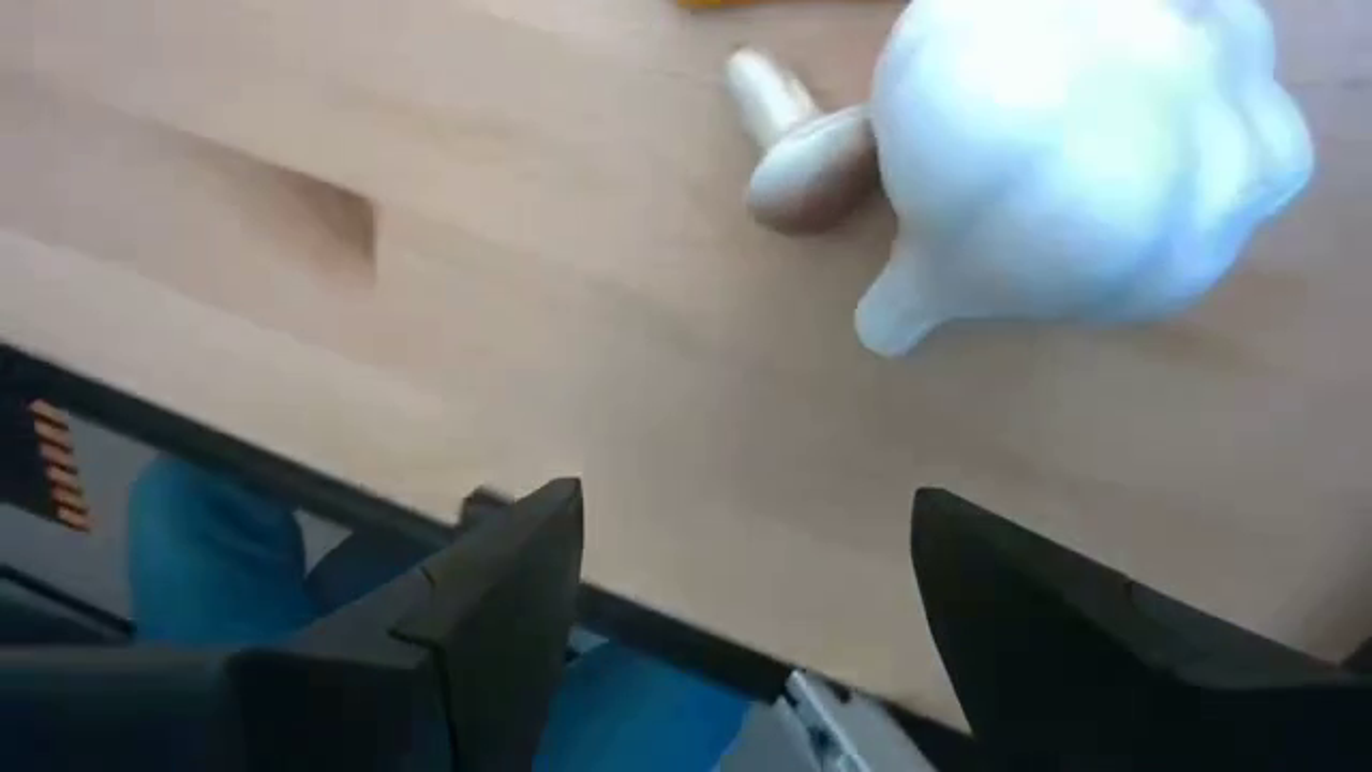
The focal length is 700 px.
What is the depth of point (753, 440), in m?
0.170
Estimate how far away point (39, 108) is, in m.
0.180
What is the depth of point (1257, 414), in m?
0.139
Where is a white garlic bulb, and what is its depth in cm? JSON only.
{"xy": [1094, 149], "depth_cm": 8.4}
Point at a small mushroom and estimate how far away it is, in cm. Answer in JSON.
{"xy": [794, 149], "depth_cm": 11.9}
